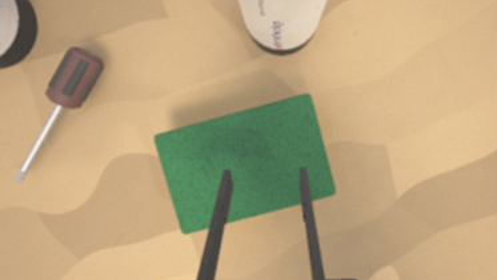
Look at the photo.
Is the screwdriver leftwards compared to the claw? Write 1 for yes and 0 for no.
1
Verify: TCP axis passes within 0.8 inches of the surface at (303, 87). Write 1 for yes and 0 for no.
0
Check the distance from my fingertips to the sponge @ (252, 159). Use inches. A rough figure will do. Tell me briefly.
Something like 1 inch.
Along the gripper's axis, how far is the surface at (303, 87) ahead of the jaws? Use inches. A rough figure will do. Answer in a sentence.
The surface at (303, 87) is 3 inches ahead.
you're the gripper. is the surface at (281, 122) less than 3.5 inches from your fingertips? Write 1 for yes and 0 for no.
1
